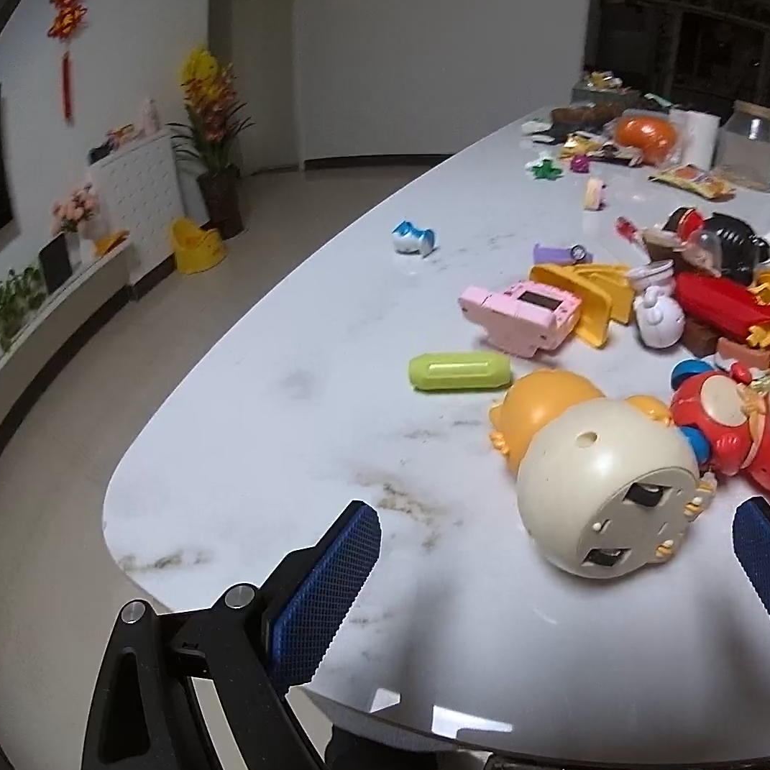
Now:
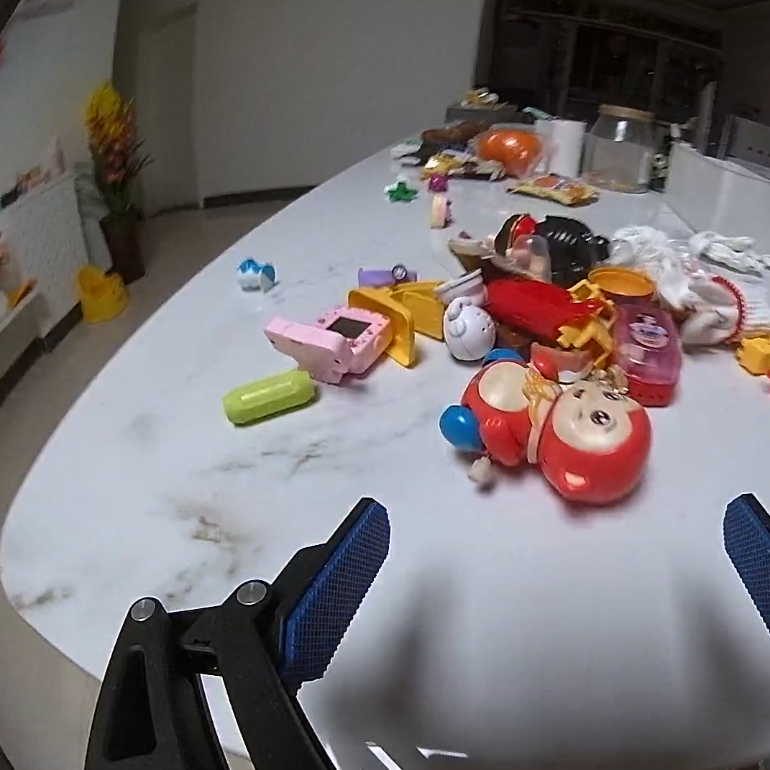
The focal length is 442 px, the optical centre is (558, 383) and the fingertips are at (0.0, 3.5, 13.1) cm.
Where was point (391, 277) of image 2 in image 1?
[570, 257]
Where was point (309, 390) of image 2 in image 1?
[503, 363]
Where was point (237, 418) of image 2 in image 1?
[422, 385]
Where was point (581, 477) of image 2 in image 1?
out of view
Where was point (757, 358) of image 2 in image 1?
out of view
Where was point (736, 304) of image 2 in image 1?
out of view
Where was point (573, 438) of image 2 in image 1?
out of view
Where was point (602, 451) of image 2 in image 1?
out of view
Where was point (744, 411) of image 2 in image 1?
out of view
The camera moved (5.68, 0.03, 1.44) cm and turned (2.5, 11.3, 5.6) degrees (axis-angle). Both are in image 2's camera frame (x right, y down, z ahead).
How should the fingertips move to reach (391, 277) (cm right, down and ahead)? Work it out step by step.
Match in image 1: (570, 257)
Lens distortion: too large to triangulate
Depth by eye ≈ 28.2 cm
Right of the camera ≈ -11.5 cm
Down from the camera ≈ -7.2 cm
Offset = (right, down, depth) − fingertips = (-11.5, -7.2, 28.2) − (0.0, 3.5, 13.1) = (-11.5, -10.7, 15.1) cm
Would closing now pinch that exact spot? no
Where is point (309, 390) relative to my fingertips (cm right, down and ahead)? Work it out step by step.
Match in image 1: (503, 363)
Lens distortion: too large to triangulate
Depth by eye ≈ 20.3 cm
Right of the camera ≈ -12.9 cm
Down from the camera ≈ 0.4 cm
Offset = (right, down, depth) − fingertips = (-12.9, 0.4, 20.3) − (0.0, 3.5, 13.1) = (-12.9, -3.1, 7.2) cm
Would closing now pinch that exact spot? no
